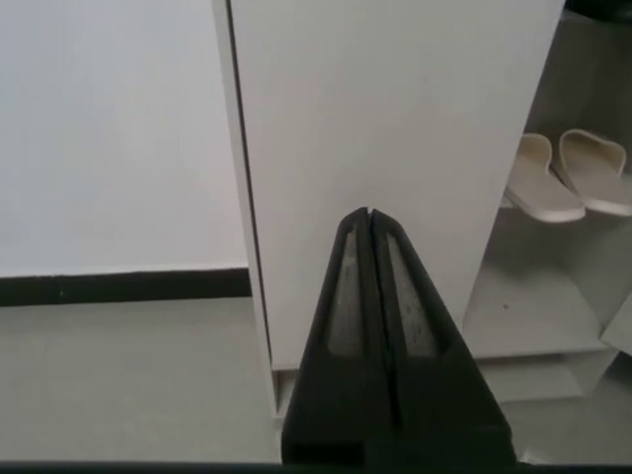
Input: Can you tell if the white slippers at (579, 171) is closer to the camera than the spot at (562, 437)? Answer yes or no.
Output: Yes.
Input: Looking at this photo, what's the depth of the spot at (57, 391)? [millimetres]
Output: 735
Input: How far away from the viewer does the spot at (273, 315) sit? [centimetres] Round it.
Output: 50
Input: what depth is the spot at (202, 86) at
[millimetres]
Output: 625
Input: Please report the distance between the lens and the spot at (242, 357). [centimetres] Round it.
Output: 77
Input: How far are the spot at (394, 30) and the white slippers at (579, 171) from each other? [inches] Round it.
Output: 14
